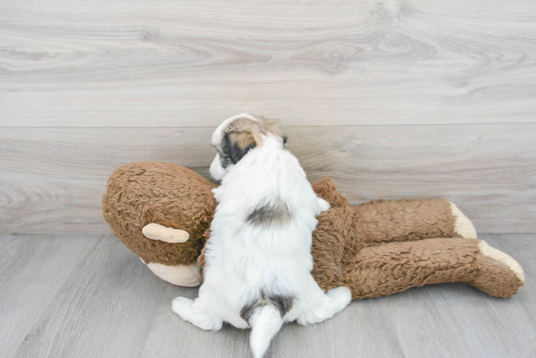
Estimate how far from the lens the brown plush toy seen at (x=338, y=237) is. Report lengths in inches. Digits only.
22.3
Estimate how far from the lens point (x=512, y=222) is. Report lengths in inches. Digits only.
27.2
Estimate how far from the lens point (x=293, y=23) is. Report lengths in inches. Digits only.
22.5
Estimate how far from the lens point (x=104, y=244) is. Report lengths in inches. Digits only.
27.4
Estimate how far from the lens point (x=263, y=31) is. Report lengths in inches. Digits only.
22.7
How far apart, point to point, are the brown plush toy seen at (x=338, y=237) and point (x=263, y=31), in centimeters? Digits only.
27.2
